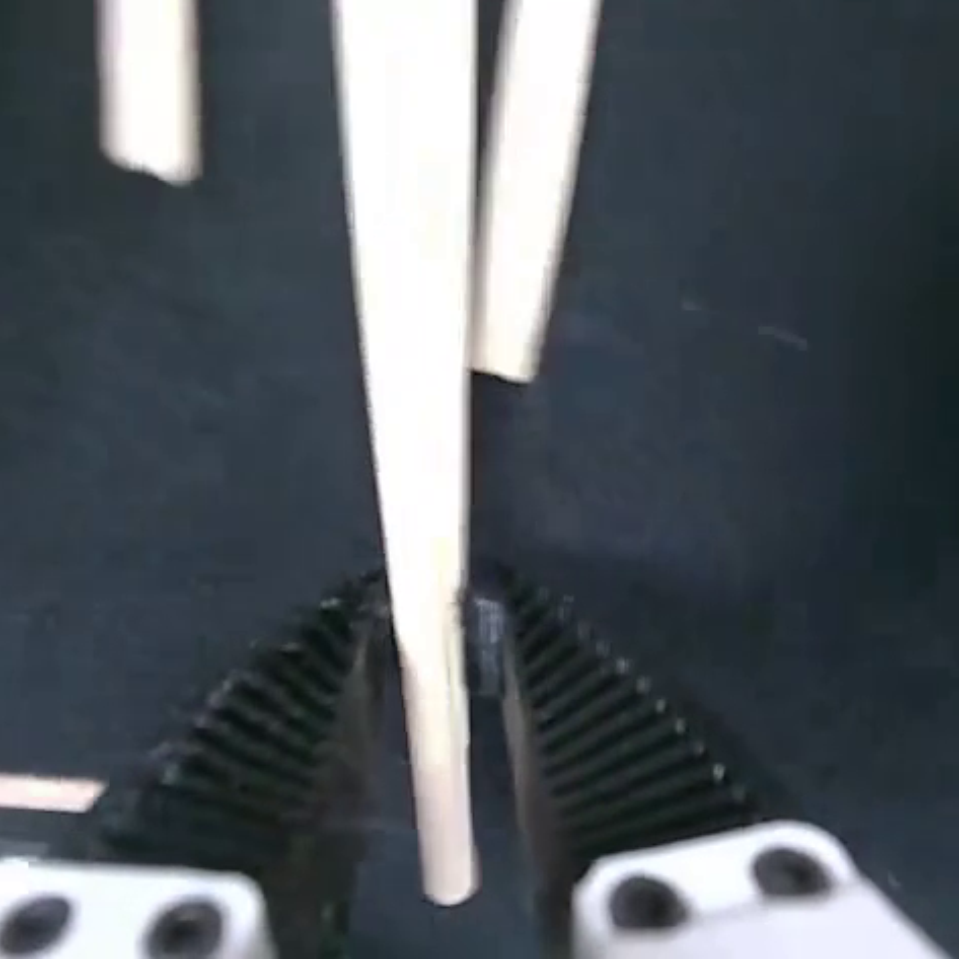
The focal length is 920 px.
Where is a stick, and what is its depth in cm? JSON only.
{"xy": [548, 27], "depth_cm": 10.1}
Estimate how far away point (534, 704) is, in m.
0.104
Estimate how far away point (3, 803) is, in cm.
14.9
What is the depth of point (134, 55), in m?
0.101
